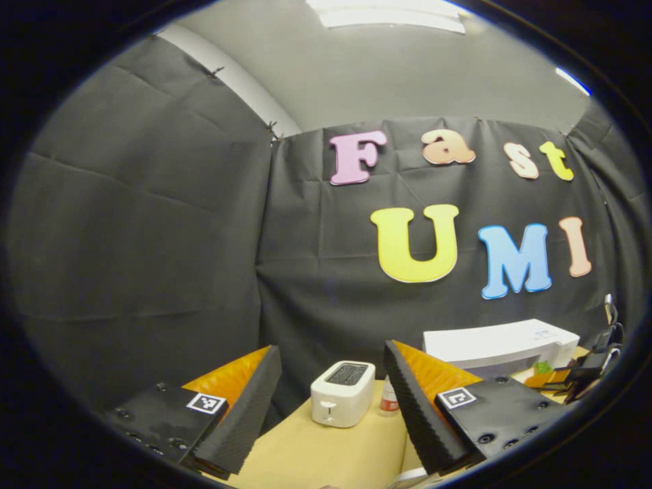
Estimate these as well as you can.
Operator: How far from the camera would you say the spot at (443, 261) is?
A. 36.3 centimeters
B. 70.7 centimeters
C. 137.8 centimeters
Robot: B
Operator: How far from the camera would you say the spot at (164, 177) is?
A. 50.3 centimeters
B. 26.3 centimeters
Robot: A
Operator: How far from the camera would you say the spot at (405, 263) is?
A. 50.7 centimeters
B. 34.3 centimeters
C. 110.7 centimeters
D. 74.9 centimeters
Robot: D
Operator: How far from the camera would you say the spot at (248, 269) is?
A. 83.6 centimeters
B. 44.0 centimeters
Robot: A
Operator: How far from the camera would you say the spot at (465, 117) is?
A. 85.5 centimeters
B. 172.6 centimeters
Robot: A
